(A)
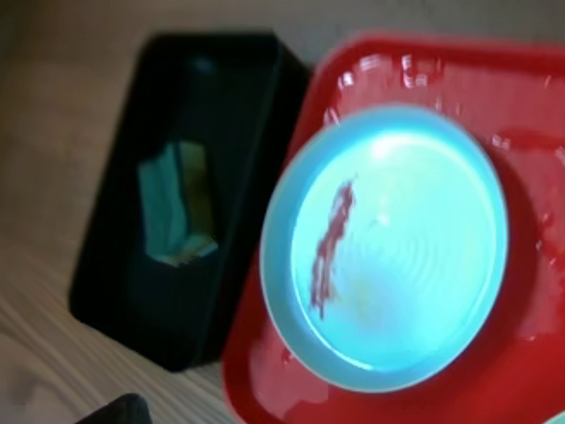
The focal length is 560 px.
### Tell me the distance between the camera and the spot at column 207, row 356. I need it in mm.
419 millimeters.

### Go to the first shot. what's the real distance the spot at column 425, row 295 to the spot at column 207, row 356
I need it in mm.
171 millimeters.

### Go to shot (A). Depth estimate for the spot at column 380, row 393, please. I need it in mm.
352 millimeters.

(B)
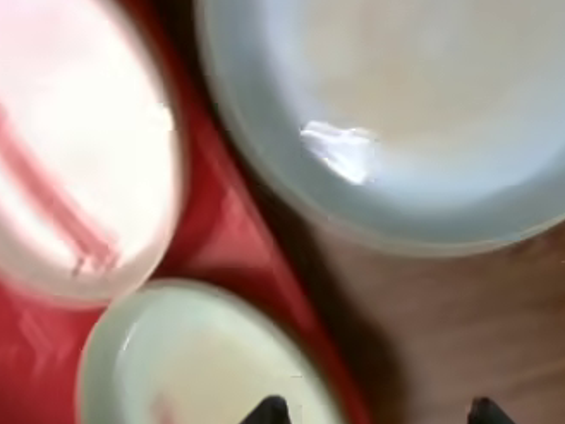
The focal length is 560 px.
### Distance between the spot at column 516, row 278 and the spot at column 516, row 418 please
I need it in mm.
65 millimeters.

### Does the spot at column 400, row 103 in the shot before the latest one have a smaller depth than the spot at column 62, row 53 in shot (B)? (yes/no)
No.

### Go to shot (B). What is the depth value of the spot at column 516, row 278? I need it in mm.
213 millimeters.

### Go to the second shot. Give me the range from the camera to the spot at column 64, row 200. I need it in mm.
326 millimeters.

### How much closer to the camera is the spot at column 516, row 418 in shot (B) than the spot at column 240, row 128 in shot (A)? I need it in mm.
260 millimeters.

